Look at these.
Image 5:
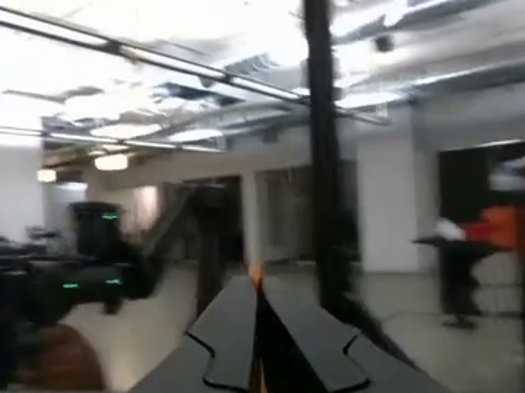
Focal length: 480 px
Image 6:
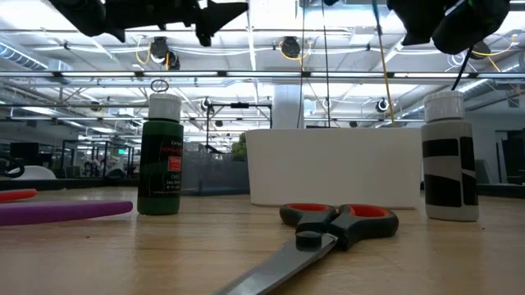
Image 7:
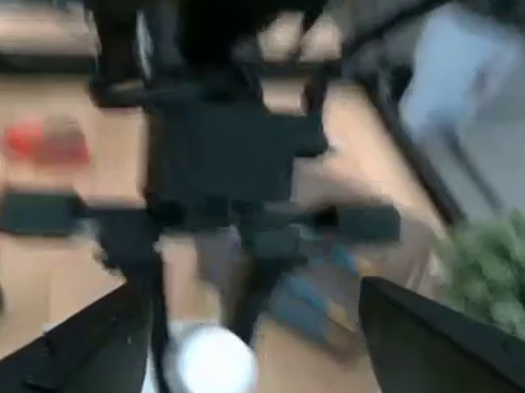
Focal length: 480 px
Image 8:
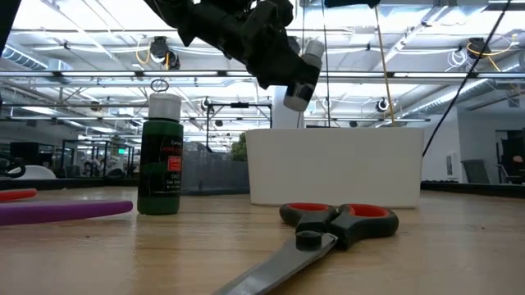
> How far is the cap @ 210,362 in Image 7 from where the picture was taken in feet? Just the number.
0.6
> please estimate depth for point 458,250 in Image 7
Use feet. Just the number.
1.4
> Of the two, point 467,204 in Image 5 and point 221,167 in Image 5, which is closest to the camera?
point 467,204 in Image 5
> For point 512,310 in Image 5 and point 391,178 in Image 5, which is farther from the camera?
point 391,178 in Image 5
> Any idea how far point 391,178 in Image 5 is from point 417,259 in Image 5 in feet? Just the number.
2.7
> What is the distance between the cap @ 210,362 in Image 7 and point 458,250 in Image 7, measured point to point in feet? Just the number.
1.0
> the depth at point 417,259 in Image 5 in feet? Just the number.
15.7
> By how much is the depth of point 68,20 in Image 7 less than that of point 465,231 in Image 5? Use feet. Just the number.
9.1
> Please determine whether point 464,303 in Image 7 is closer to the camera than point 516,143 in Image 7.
Yep.
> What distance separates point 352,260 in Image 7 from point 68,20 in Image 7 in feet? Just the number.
1.7
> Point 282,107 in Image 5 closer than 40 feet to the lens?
Yep.
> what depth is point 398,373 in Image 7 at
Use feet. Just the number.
0.3
